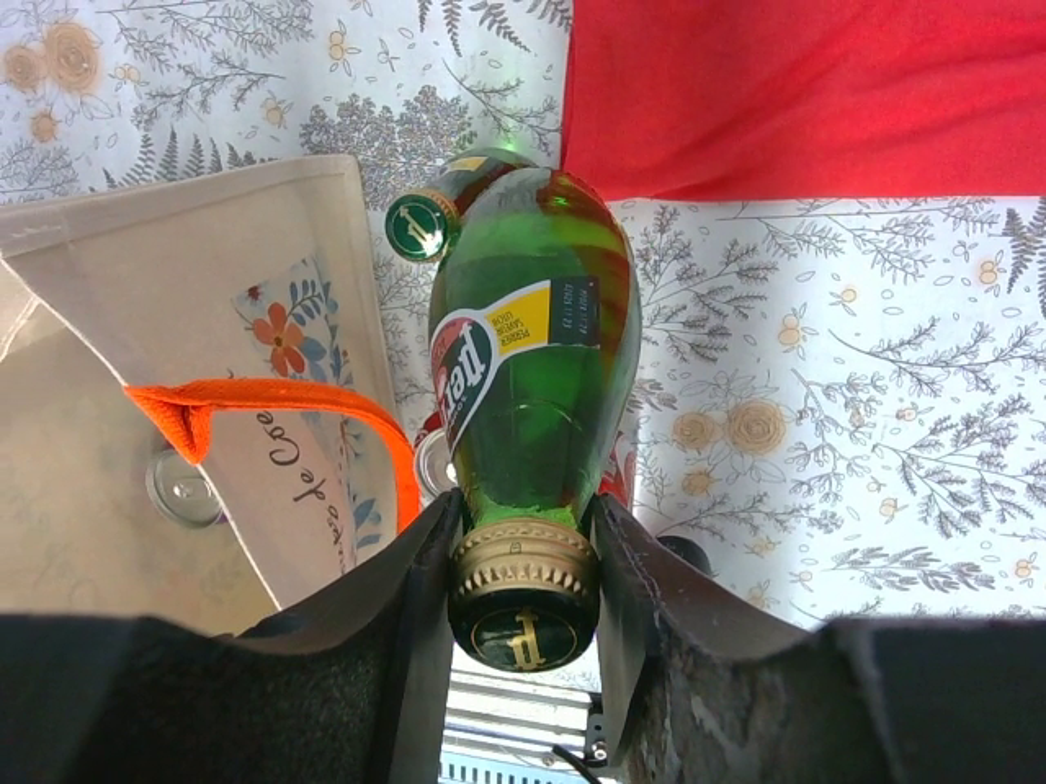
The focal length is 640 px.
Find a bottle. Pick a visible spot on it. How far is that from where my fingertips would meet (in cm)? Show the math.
Where the fingertips would meet: pixel (525, 479), depth ≈ 14.9 cm
Bottle: pixel (535, 319), depth ≈ 15.9 cm
Forward = object depth - fingertip depth = 15.9 - 14.9 = 1.0 cm
Right of the fingertips ≈ 0.2 cm
Down from the fingertips ≈ -3.8 cm
Total distance = √(forward² + right² + down²) = √(1.0² + 0.2² + (-3.8)²) = 3.9 cm
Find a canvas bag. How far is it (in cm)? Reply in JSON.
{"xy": [226, 276], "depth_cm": 31.1}
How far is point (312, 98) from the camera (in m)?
0.42
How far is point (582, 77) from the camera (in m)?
0.38
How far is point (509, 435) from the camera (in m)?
0.14
